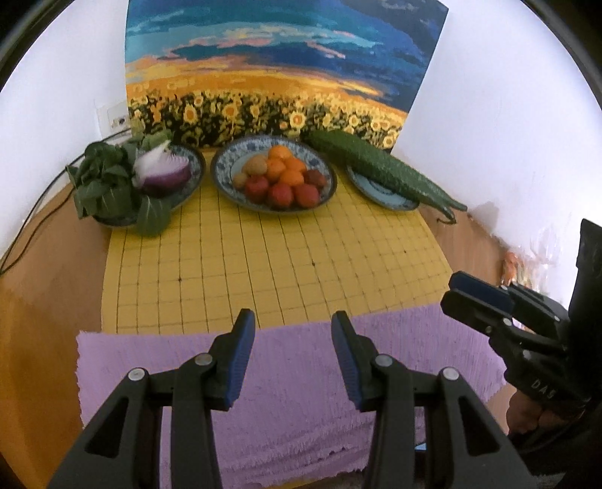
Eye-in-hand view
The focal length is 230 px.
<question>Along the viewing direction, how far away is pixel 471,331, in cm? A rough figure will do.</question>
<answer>I'd say 24 centimetres.</answer>
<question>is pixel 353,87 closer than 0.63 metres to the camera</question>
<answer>yes</answer>
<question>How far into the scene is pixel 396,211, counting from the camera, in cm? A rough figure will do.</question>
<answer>About 34 centimetres from the camera.</answer>
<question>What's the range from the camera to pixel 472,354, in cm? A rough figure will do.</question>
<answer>About 22 centimetres from the camera.</answer>
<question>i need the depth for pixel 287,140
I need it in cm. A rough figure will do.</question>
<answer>I'd estimate 35 centimetres.</answer>
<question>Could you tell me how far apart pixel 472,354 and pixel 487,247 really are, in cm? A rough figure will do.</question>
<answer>Close to 29 centimetres.</answer>
